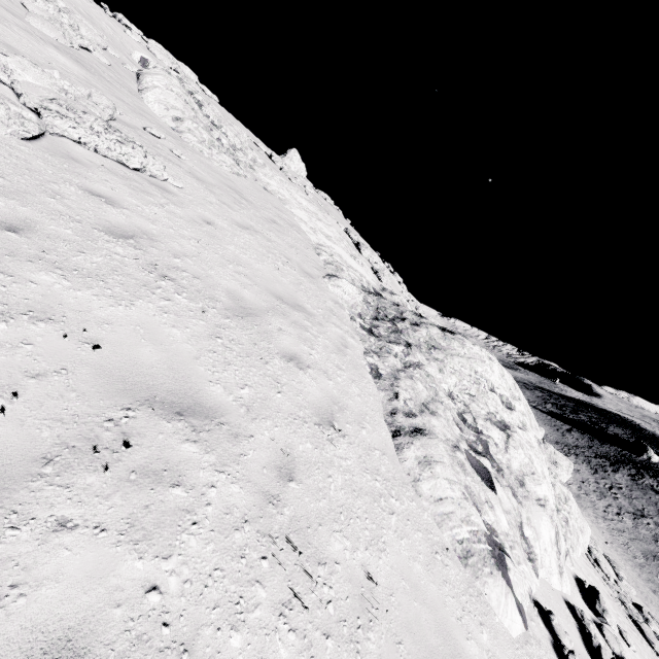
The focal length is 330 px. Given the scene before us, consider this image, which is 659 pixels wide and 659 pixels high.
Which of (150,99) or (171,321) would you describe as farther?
(150,99)

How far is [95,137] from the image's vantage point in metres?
6.51

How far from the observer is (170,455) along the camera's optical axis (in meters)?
2.98

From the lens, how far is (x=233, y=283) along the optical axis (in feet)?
20.5

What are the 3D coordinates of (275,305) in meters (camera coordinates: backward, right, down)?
(-6.72, -1.10, -0.49)

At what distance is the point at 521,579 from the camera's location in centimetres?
578

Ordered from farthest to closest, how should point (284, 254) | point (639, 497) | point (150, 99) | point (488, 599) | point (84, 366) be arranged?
point (639, 497) > point (150, 99) > point (284, 254) > point (488, 599) > point (84, 366)

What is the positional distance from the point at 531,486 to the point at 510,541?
246cm

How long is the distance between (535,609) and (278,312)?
22.7ft

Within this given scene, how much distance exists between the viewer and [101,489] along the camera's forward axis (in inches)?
97.0

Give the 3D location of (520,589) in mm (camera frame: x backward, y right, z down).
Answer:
(-5504, 3191, 4343)

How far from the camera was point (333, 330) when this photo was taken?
782cm

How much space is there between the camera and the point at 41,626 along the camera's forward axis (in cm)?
181

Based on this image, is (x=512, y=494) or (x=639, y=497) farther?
(x=639, y=497)

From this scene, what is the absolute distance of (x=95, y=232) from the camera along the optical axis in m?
4.75

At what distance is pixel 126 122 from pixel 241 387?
372 inches

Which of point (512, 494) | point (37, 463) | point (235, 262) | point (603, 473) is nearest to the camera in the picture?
point (37, 463)

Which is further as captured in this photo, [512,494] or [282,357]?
[512,494]

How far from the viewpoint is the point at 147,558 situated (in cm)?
234

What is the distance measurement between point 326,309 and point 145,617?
689 centimetres

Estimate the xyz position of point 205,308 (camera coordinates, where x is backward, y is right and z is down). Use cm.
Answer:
(-505, -190, -32)

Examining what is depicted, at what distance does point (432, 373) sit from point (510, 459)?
9.15 feet

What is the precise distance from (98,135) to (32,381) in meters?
6.20
